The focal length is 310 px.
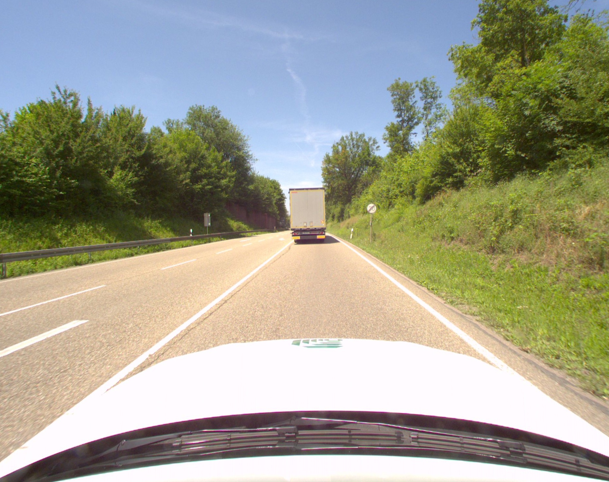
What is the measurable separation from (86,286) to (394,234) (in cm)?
1427

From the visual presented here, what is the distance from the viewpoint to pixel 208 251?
19842 millimetres

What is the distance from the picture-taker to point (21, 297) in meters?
7.66

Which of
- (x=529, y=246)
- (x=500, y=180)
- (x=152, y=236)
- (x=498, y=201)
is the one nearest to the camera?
(x=529, y=246)

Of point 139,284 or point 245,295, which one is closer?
point 245,295

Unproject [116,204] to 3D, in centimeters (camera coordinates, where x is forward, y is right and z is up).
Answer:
(2498, -1480, 291)

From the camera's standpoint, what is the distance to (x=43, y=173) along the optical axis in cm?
1666

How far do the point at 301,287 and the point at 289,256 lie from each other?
23.6 feet

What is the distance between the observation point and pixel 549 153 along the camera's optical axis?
9.77 m

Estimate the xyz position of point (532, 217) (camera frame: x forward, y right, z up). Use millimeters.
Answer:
(7582, 5658, 578)

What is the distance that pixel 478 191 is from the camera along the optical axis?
1267cm

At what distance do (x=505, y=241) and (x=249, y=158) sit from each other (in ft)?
200

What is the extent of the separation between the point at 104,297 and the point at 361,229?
25.2m

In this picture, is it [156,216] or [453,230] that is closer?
[453,230]

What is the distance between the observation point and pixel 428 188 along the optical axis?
18242 mm

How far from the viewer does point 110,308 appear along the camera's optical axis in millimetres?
6217

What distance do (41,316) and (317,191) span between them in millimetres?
17394

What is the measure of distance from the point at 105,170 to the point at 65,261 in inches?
561

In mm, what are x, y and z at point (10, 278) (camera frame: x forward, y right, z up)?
(11533, -10425, -1284)

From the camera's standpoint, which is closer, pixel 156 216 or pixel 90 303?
pixel 90 303

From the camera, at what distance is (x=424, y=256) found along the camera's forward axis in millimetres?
10618

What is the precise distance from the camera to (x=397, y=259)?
11.7m

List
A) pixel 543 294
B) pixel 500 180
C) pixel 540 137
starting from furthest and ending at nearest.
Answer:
pixel 500 180, pixel 540 137, pixel 543 294
